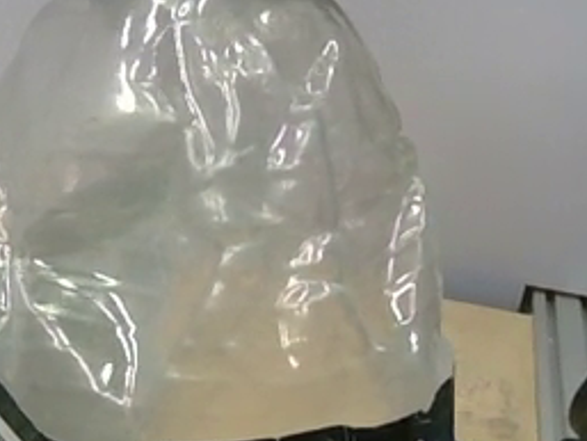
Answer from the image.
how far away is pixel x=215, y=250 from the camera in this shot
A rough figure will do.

9 centimetres.

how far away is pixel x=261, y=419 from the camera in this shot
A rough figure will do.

9 centimetres.

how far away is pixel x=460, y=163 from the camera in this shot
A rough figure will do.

73 centimetres.

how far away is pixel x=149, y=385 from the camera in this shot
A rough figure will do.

8 centimetres.

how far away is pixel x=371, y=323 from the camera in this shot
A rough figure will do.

9 centimetres.

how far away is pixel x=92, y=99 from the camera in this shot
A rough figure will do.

9 centimetres.

